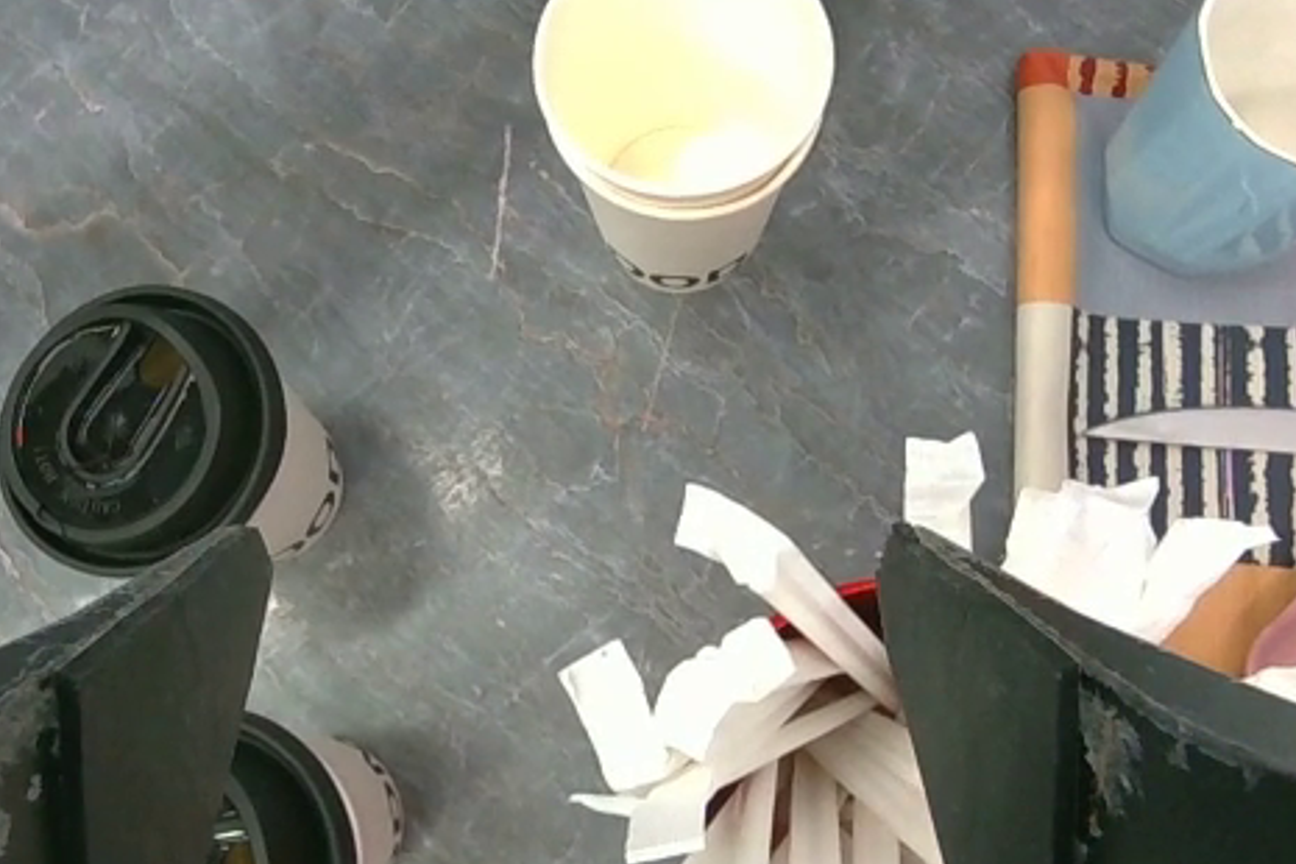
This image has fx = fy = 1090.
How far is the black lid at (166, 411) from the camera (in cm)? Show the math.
Real size ~ 8.4 cm
Endpoints: (3, 487), (271, 364)
Size in pixels = sqrt((271 - 3)**2 + (487 - 364)**2) = 295 px
Depth = focal length * real size / size in pixels = 1090 * 8.4 / 295 = 31.0 cm
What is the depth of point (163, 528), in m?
0.309
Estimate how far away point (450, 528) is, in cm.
42.6
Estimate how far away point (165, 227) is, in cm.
46.7
